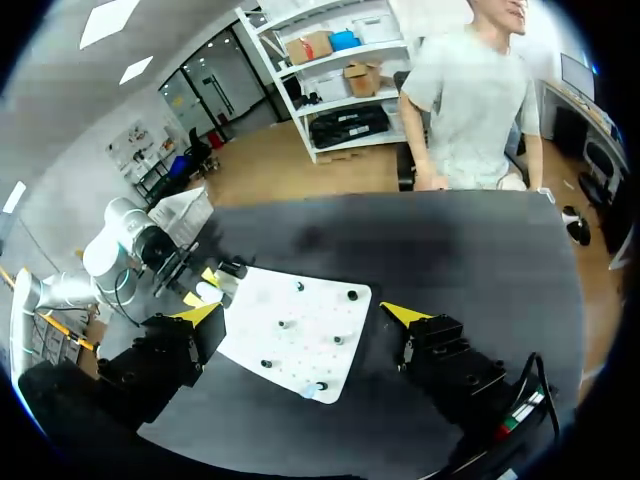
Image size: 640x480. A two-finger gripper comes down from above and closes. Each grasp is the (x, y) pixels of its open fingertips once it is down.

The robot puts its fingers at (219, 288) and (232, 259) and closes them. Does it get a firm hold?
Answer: No

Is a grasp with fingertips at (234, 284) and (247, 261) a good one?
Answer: Yes

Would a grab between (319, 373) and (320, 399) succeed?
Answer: Yes

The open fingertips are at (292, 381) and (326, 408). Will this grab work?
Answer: No

